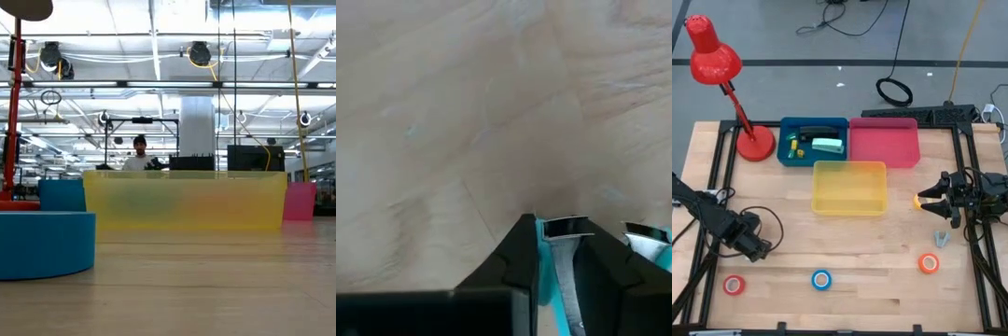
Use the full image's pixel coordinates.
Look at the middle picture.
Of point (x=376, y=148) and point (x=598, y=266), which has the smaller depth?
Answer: Point (x=598, y=266).
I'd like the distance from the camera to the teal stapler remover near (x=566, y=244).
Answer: 3.4 inches.
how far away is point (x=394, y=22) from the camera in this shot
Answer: 3.3 inches.
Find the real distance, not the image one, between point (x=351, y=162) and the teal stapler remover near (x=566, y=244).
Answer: 2.8 inches.
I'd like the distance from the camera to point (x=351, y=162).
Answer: 3.8 inches.
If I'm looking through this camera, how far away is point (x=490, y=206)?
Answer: 4.0 inches.
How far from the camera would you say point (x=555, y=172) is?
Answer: 3.9 inches.
